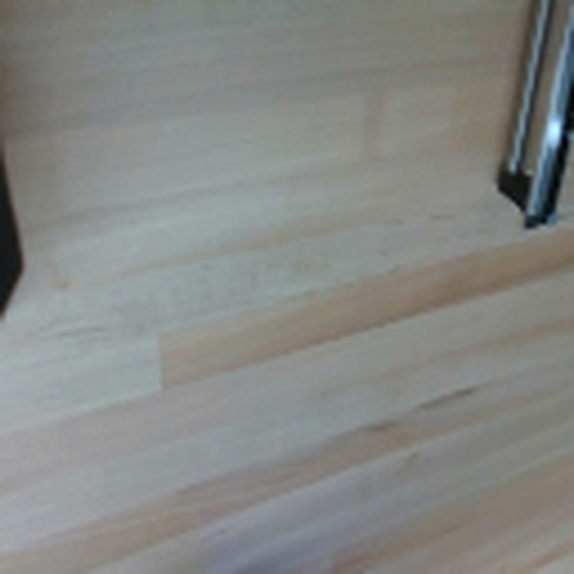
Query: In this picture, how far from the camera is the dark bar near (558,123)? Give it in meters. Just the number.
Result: 0.390
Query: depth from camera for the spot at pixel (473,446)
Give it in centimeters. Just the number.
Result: 55.9
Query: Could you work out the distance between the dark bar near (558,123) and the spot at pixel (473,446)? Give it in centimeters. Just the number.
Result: 26.6
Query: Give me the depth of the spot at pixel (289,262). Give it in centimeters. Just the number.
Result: 39.8
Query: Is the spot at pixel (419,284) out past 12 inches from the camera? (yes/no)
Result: Yes
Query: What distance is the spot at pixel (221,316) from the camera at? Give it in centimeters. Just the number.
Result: 39.3
